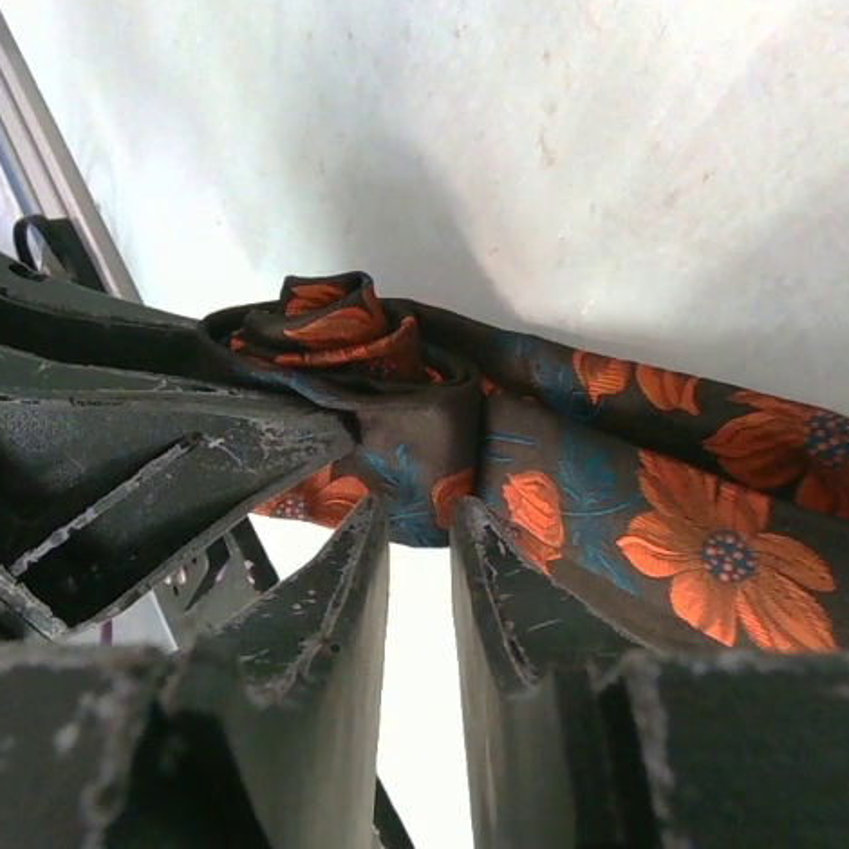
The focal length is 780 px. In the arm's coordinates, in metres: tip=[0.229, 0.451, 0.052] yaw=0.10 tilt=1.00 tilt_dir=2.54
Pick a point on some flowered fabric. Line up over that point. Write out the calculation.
Flowered fabric: at (746, 522)
Going straight down, the gripper lands at: (522, 472)
Gap right in the picture ≈ 0.049 m
Gap up in the picture ≈ 0.005 m (as if seen from straight overhead; perspective puts the point's pixel below the landing spot)
Picture right, in the arm's axes = (cos(yaw), sin(yaw)) = (cos(0.10), sin(0.10)) = (0.995, 0.100)
Picture up, in the arm's axes = (-sin(yaw), cos(yaw)) = (-0.100, 0.995)
Move = gap right · picture right + gap up · picture up = 0.049 · (0.995, 0.100) + 0.005 · (-0.100, 0.995) = (0.048, 0.010) m
Target = tip + move = (0.229, 0.451) + (0.048, 0.010) = (0.277, 0.461) m
Length of the move = √(0.048² + 0.010²) = 0.049 m
Lined up before moving (within 0.02 m)? 0.049 ≥ 0.02, so no
